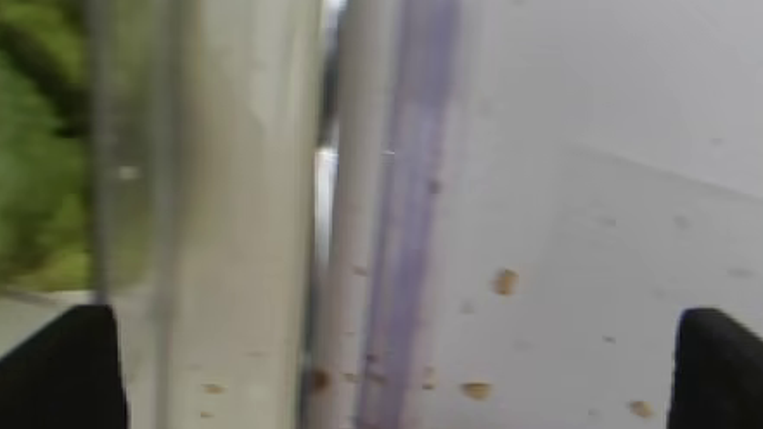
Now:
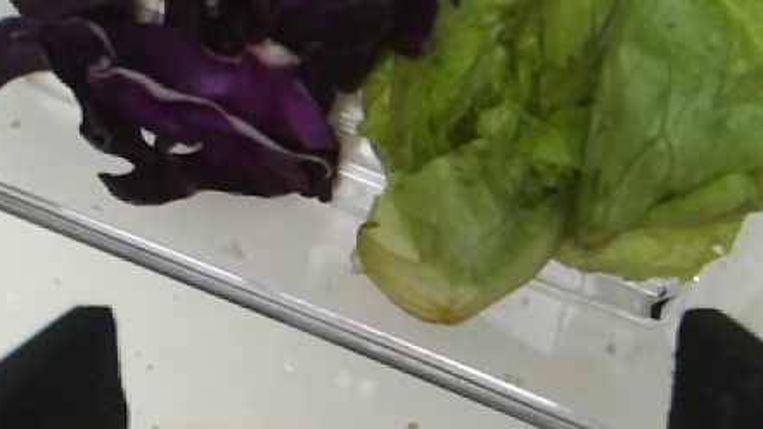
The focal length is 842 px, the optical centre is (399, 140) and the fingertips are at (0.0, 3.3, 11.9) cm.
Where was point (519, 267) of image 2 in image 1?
out of view
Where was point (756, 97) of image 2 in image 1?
[42, 125]
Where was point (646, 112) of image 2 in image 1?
out of view
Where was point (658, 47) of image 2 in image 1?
out of view
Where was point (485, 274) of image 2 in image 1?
out of view
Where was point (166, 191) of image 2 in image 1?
out of view
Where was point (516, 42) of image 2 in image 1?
out of view
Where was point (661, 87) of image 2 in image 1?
out of view
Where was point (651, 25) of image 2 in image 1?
out of view
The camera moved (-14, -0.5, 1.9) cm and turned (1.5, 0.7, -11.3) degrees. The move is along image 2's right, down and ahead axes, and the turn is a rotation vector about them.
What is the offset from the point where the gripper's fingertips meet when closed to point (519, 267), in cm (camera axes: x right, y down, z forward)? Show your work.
Same point in image 1: out of view, so can't triangulate
Estimated depth: about 17.6 cm
Right of the camera = (x - centre x) * depth / focal length = (519 - 399) * 17.6 / 842 = 2.5 cm
Down from the camera = (y - centre y) * depth / focal length = (267 - 140) * 17.6 / 842 = 2.7 cm
Offset = (right, down, depth) - fingertips = (2.5, 2.7, 17.6) - (0.0, 3.3, 11.9) = (2.5, -0.6, 5.7) cm
Between the fingers? no
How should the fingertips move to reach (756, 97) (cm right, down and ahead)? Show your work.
Same point in image 1: (42, 125)
Lens distortion: small
With the camera's turn undone = (42, 125) rotated by (-1.5, -0.7, 11.3) degrees = (38, 76)
Disparity in x = 38 - 756 = -718 px
Pixels from centre = 38 - 399 = -361 px
Depth = (focal length * move right - pixels from centre * move ahead) / disparity = (842 * (-14) - (-361) * 1.9) / (-718) = (-11788 - (-685.9)) / (-718) = -11102.1 / (-718) = 15.5 cm
Right of the camera = (x - centre x) * depth / focal length = (756 - 399) * 15.5 / 842 = 6.6 cm
Down from the camera = (y - centre y) * depth / focal length = (97 - 140) * 15.5 / 842 = -0.8 cm
Offset = (right, down, depth) - fingertips = (6.6, -0.8, 15.5) - (0.0, 3.3, 11.9) = (6.6, -4.1, 3.6) cm
Between the fingers? no
